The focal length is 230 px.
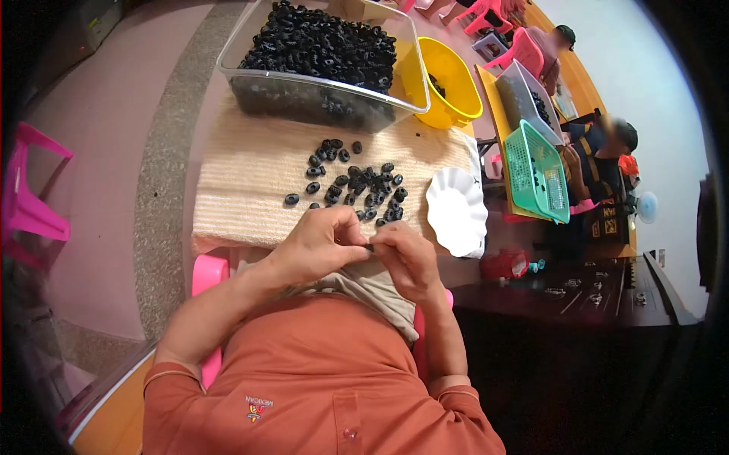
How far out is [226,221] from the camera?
1.021 ft

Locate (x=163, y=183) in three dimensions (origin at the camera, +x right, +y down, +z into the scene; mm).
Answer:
(-757, -187, 654)

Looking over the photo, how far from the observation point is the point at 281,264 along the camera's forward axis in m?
0.25

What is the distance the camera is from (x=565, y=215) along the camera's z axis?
650mm

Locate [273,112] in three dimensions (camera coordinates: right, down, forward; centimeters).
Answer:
(-14.2, -19.7, 33.0)

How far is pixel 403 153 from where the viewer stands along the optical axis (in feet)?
1.44

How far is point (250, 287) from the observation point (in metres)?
0.24

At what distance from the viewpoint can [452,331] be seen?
13.12 inches

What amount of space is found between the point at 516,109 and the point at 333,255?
85.1 cm

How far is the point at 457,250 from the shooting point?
450 millimetres

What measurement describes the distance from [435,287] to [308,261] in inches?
6.64

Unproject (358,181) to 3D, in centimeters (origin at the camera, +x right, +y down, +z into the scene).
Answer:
(-0.1, -8.4, 39.0)

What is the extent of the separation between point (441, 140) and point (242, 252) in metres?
0.47

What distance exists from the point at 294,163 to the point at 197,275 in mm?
235

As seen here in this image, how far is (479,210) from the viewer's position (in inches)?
19.66

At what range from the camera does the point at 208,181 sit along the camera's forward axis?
12.05 inches
